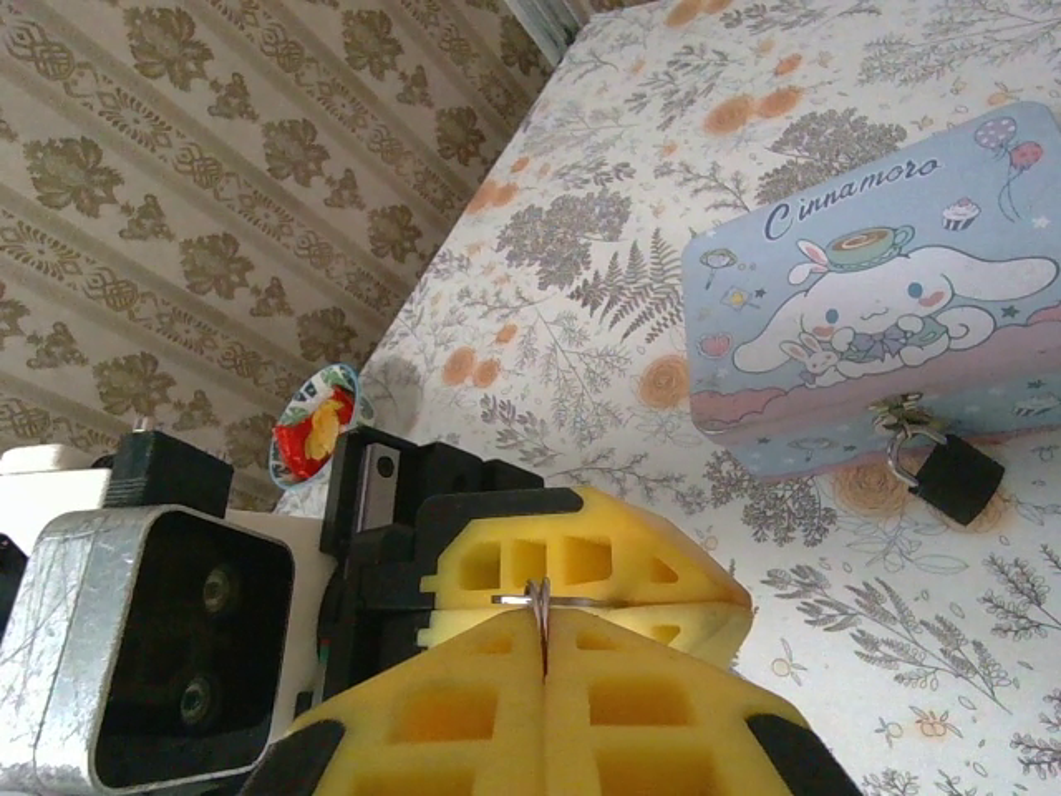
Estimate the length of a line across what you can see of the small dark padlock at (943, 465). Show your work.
Real span ≈ 3.1 cm
Opposite edges: (922, 498), (960, 439)
Span in the image = √((960 − 922)² + (498 − 439)²) = 70 px
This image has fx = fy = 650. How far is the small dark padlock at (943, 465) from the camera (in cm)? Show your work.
Distance = focal length × real span / span in the image = 650 × 3.1 / 70 = 28.8 cm
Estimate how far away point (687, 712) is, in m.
0.068
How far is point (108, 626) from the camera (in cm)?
9.7
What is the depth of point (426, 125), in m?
0.739
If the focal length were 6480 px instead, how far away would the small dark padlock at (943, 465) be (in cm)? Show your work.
Distance = focal length × real span / span in the image = 6480 × 3.1 / 70 = 287.0 cm
